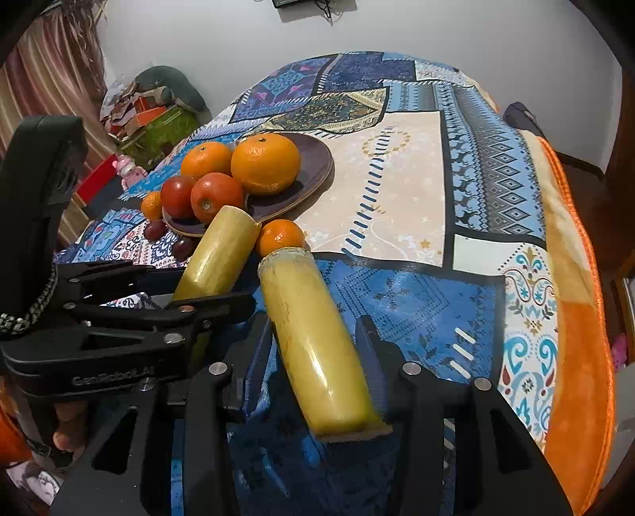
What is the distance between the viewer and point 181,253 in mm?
197

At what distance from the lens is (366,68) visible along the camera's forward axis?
16.60 inches

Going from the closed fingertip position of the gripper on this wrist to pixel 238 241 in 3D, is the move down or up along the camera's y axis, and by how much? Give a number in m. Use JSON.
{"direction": "up", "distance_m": 0.050}

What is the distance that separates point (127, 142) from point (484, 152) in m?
1.850

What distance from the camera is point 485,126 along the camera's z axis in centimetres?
17.8

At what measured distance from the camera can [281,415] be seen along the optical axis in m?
0.112

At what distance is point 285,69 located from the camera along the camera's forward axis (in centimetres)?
50.1

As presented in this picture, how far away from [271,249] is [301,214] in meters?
0.056

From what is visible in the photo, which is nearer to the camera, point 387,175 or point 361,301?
point 361,301

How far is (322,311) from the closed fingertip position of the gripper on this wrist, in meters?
0.020

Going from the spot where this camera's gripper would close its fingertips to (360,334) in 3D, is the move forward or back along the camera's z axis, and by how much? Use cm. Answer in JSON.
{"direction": "back", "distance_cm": 2.4}

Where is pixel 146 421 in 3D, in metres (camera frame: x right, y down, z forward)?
(-0.047, 0.045, 0.047)

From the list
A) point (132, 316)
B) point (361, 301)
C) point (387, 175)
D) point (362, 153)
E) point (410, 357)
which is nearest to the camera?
point (132, 316)

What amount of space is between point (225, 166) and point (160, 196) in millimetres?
77

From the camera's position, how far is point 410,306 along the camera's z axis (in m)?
0.134

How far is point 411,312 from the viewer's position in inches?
5.21

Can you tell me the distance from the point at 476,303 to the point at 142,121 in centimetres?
170.1

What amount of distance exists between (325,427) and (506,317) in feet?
0.383

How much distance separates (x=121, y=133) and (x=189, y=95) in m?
0.552

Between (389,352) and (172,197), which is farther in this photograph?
(172,197)

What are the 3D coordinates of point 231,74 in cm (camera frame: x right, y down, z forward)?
(-50.3, -120.0, 114.9)

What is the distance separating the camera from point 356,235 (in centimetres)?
17.6

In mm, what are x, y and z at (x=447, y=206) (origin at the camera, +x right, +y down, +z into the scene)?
(101, -42, 157)

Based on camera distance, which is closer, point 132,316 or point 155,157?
point 132,316

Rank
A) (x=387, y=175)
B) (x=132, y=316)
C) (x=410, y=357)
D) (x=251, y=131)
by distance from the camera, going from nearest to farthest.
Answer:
1. (x=132, y=316)
2. (x=410, y=357)
3. (x=387, y=175)
4. (x=251, y=131)

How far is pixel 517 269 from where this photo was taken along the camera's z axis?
117 mm

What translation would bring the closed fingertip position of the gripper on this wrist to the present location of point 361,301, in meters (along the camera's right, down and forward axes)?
(0.030, -0.013, 0.017)
